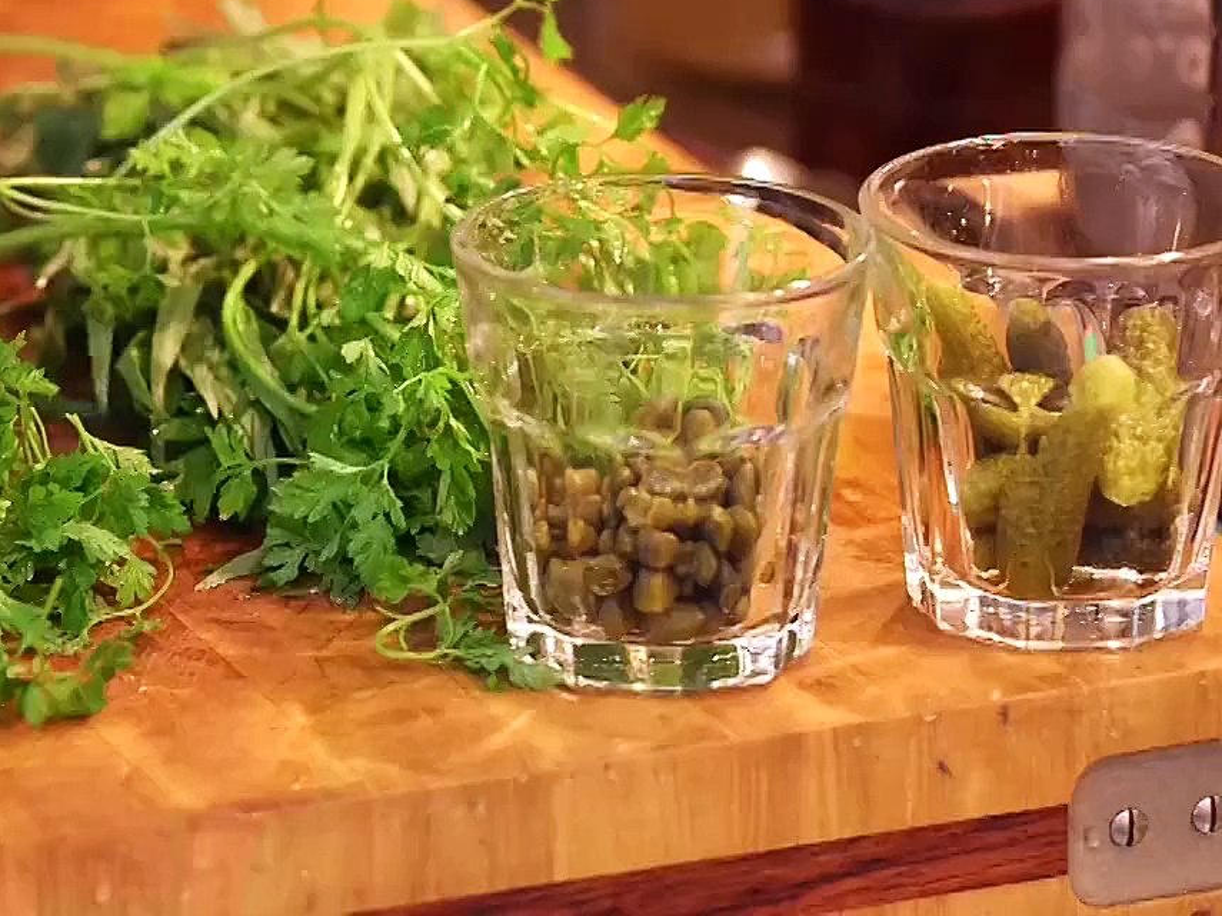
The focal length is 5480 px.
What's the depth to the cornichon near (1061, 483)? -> about 969 millimeters
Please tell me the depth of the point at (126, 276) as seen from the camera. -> about 1084 millimeters
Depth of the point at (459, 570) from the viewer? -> about 1006 millimeters
